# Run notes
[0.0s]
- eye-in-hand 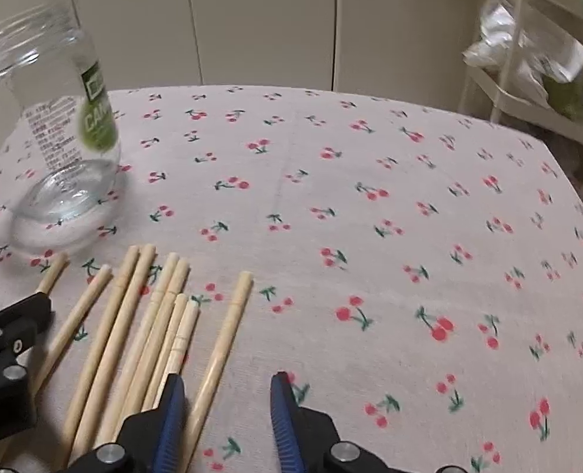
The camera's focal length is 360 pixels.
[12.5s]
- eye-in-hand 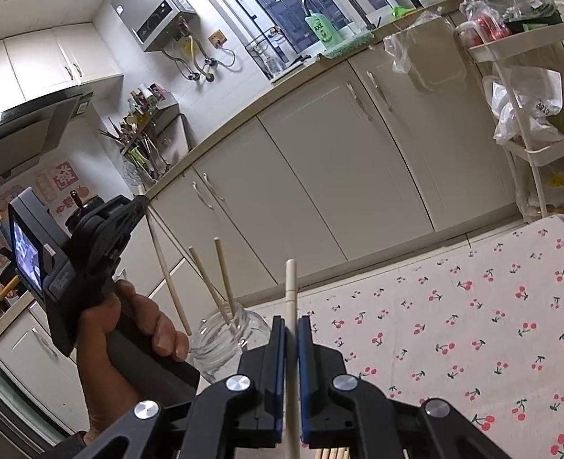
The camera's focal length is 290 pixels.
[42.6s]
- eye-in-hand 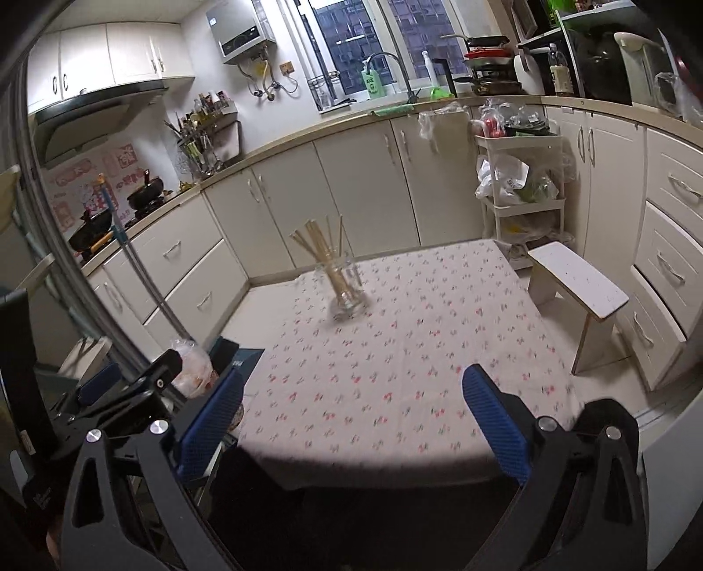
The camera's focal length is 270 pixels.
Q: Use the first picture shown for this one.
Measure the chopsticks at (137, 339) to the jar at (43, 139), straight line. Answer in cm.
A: 11.0 cm
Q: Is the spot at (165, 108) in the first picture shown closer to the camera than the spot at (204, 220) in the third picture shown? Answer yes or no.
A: yes
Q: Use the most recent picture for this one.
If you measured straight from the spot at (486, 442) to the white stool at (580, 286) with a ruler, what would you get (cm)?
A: 64.6 cm
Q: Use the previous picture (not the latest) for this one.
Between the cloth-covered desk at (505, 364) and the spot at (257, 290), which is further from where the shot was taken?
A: the spot at (257, 290)
